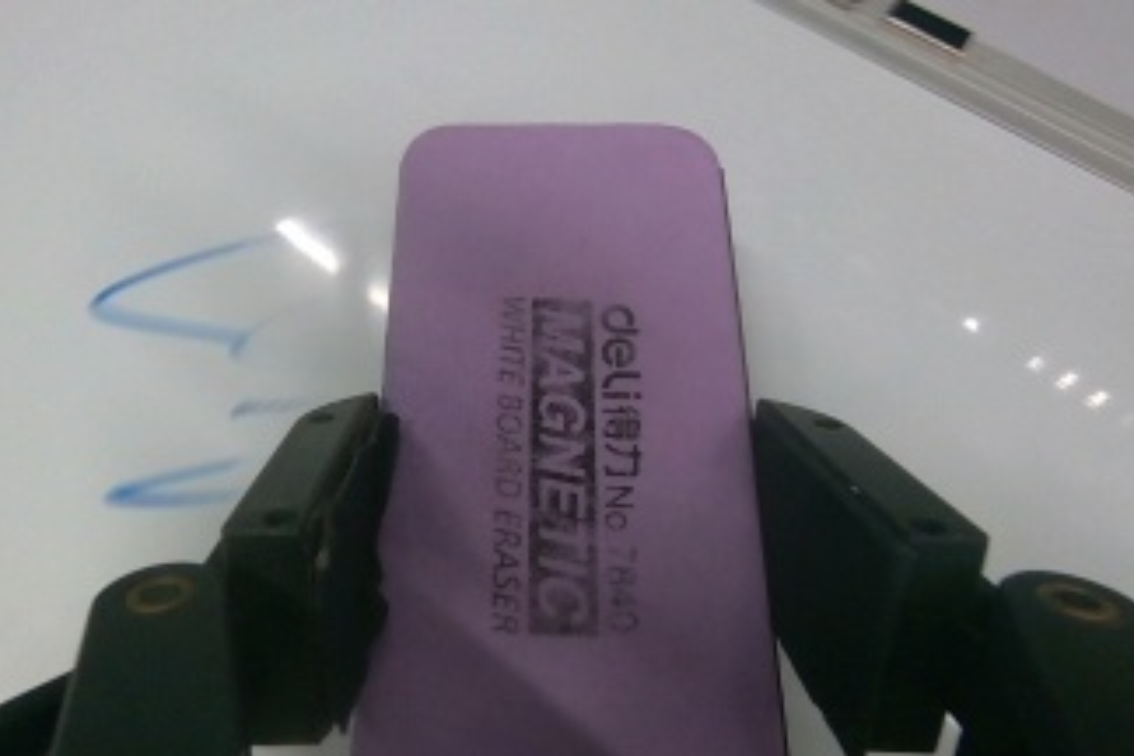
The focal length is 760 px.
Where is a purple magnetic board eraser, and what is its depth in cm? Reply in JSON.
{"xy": [568, 715], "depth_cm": 8.0}
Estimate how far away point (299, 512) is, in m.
0.069
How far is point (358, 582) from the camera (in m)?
0.080
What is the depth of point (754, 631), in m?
0.083
